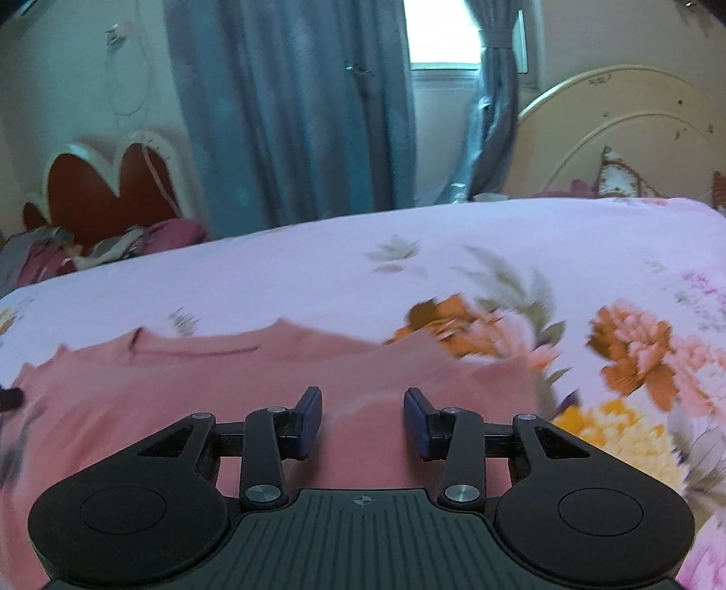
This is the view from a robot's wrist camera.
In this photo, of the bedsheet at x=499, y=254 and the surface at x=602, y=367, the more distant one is the bedsheet at x=499, y=254.
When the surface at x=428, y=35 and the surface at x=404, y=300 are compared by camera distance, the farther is the surface at x=428, y=35.
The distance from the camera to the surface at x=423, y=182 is 1165 millimeters.
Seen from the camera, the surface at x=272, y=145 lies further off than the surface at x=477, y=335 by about 809 millimeters.
